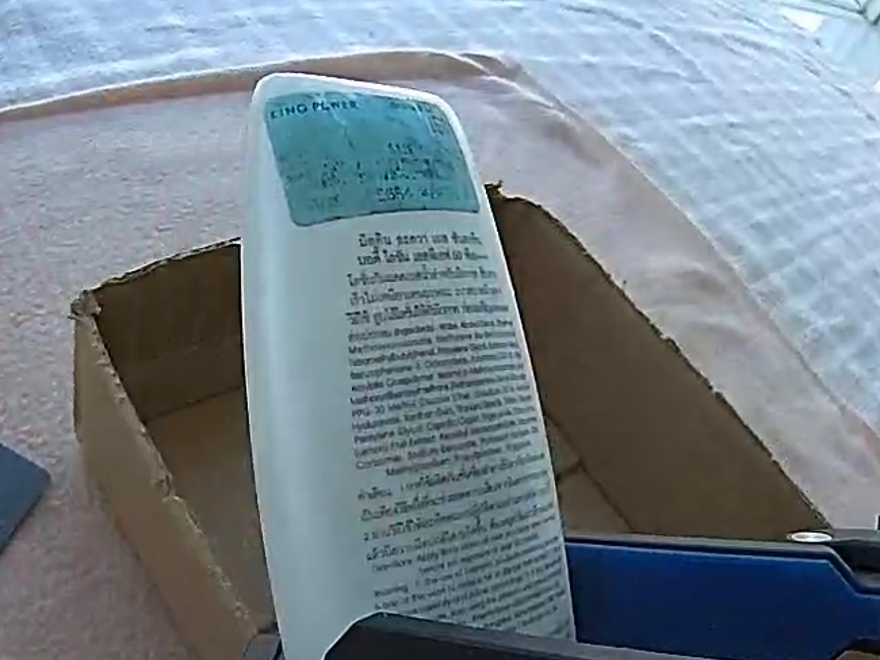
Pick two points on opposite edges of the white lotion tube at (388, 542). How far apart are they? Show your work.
True span ≈ 4.0 cm
Opposite edges: (265, 562), (559, 515)
Apparent span = √((559 - 265)² + (562 - 515)²) = 298 px
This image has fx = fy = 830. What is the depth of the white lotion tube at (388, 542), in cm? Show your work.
Distance from the camera = focal length × true span / apparent span = 830 × 4.0 / 298 = 11.1 cm
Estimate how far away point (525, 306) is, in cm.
30.7
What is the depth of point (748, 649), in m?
0.118
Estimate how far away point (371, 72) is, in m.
0.432
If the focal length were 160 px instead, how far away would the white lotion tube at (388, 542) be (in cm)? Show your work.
Distance from the camera = focal length × true span / apparent span = 160 × 4.0 / 298 = 2.1 cm
